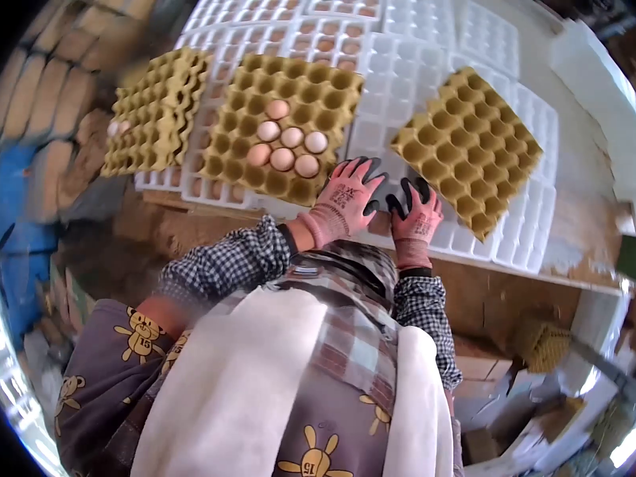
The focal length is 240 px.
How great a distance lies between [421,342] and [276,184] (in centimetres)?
37.2

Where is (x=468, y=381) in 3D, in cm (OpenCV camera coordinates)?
(81.6, 79.7, 98.1)

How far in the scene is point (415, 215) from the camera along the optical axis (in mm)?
391

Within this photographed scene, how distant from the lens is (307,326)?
0.181 meters

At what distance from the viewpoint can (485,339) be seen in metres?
1.184

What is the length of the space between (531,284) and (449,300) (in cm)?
61.9

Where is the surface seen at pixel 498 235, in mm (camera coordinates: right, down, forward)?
(406, -8, 442)

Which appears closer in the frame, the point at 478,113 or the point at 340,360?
the point at 340,360

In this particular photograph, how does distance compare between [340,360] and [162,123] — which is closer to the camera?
[340,360]

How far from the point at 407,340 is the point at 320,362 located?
11.5cm

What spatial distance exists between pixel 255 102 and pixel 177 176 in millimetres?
259

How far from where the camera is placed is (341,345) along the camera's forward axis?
19.8cm

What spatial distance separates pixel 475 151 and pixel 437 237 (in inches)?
7.85

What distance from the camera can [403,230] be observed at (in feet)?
1.328

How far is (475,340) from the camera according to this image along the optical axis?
3.900 feet

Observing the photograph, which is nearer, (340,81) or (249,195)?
(340,81)

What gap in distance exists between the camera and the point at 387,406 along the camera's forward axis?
0.531ft

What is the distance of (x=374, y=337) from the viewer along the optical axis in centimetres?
22.0

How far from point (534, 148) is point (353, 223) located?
47.2cm

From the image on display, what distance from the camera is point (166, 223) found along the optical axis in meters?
1.304

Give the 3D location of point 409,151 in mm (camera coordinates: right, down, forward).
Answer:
(172, -168, 422)
